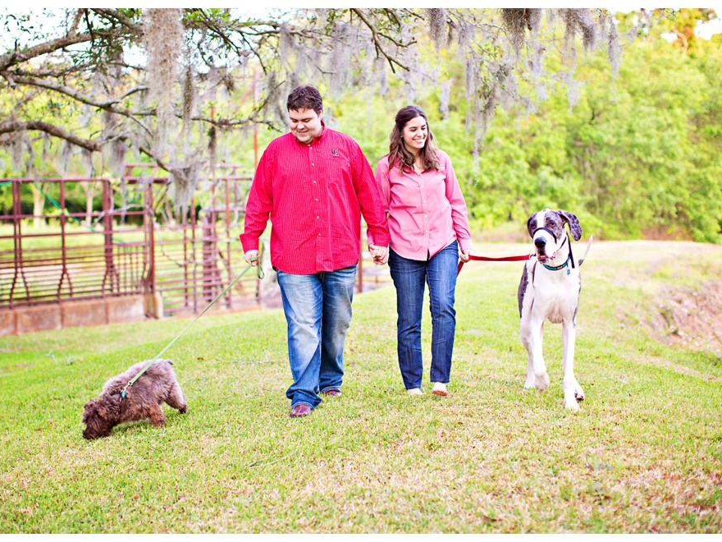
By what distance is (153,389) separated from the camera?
441cm

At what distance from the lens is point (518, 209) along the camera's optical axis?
20.8m

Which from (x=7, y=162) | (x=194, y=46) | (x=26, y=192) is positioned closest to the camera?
(x=194, y=46)

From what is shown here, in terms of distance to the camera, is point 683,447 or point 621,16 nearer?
point 683,447

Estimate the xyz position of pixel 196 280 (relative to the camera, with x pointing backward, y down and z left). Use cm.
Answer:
(-1317, 17, 303)

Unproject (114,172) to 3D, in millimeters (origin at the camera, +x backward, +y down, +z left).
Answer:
(-10576, -1450, 3645)

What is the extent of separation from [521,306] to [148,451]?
8.35ft

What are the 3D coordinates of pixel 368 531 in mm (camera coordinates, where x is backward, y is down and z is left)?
(-3074, 1122, -34)

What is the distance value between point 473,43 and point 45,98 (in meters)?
6.90

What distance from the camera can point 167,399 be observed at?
15.0 feet

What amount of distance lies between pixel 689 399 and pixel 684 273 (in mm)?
9032

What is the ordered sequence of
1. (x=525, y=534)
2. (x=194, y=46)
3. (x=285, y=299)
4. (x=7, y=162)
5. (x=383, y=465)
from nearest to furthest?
(x=525, y=534)
(x=383, y=465)
(x=285, y=299)
(x=194, y=46)
(x=7, y=162)

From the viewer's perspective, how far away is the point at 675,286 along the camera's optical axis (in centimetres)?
1192

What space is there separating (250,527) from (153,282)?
10.1 meters

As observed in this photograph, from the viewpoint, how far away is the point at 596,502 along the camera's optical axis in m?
3.16

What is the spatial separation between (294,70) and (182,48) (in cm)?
139

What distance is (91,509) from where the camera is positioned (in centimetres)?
339

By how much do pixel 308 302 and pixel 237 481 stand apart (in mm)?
1218

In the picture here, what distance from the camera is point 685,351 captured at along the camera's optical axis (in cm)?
755

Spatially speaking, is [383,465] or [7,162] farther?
[7,162]

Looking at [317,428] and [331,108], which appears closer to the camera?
[317,428]

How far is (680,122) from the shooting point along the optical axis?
21.4m

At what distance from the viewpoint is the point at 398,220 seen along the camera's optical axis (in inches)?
177
